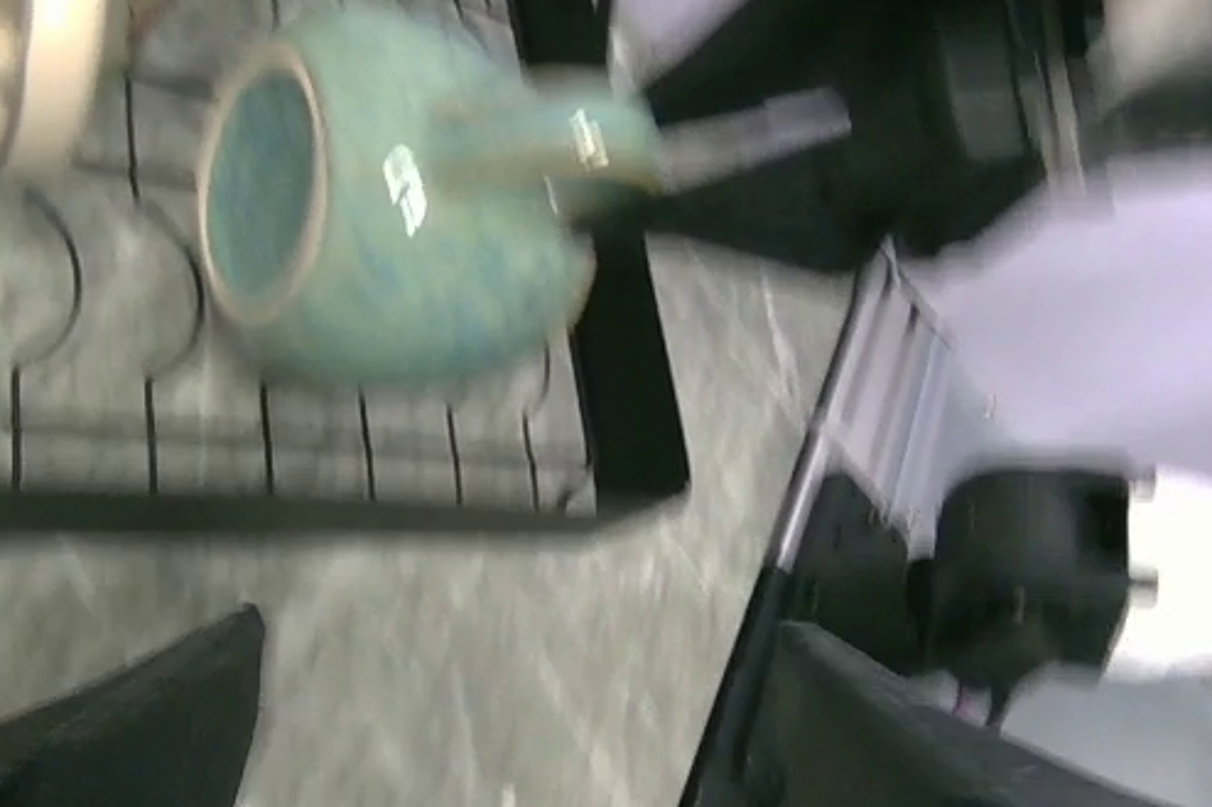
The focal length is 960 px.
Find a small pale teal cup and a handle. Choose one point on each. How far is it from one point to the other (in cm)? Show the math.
Small pale teal cup: at (391, 182), depth ≈ 23.0 cm
Handle: at (570, 133), depth ≈ 22.6 cm
Gap across the image ≈ 4.4 cm
Depth gap = 23.0 - 22.6 = 0.4 cm
Total distance = √(gap across the image² + depth gap²) = √(4.4² + 0.4²) = 4.4 cm
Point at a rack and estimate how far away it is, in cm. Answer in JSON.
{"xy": [3, 361], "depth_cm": 28.2}
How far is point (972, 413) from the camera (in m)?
0.656
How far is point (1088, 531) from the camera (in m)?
0.369
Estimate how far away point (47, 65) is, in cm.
20.9
